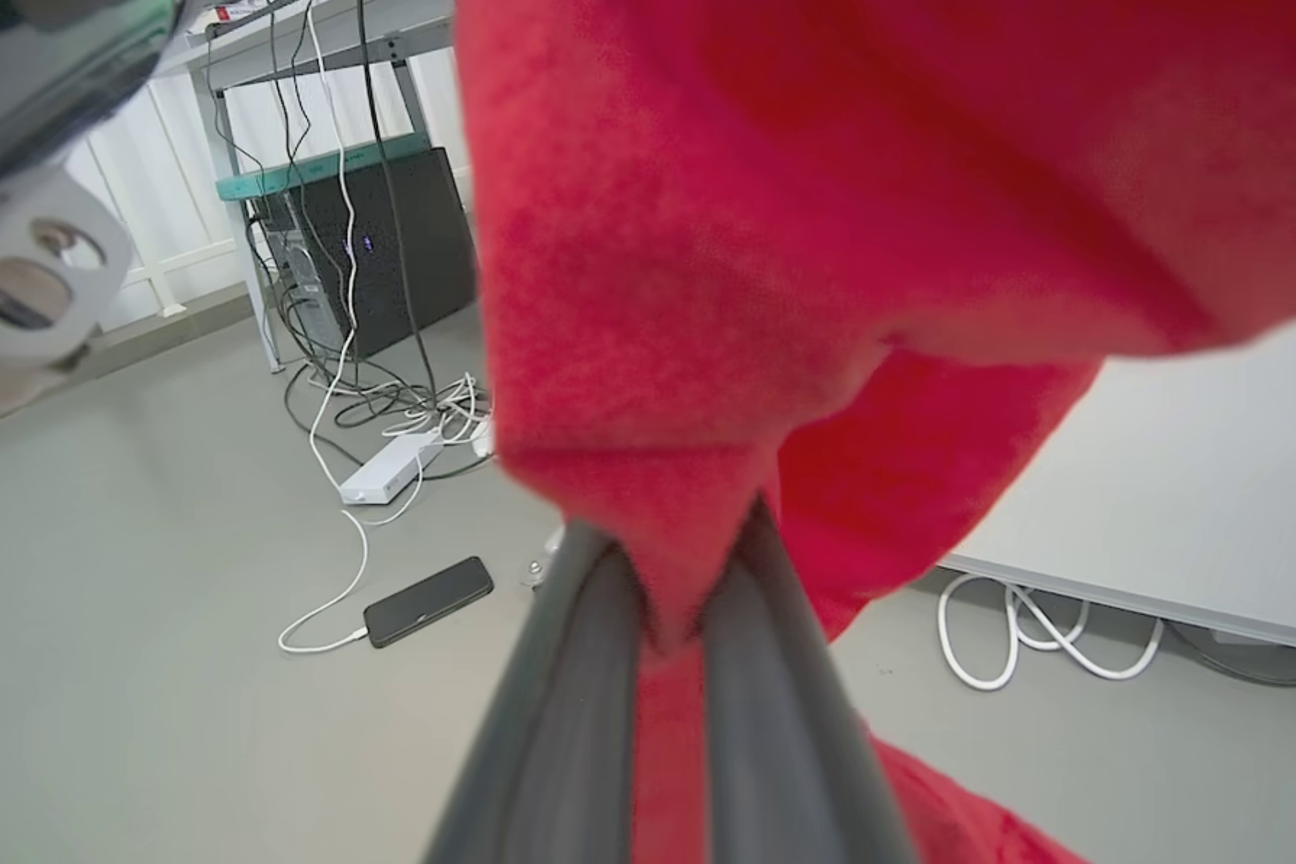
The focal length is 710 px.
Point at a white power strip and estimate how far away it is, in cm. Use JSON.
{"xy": [371, 489], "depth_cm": 120.6}
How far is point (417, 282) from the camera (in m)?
2.048
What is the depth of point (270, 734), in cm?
79.1
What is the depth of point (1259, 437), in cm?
52.7
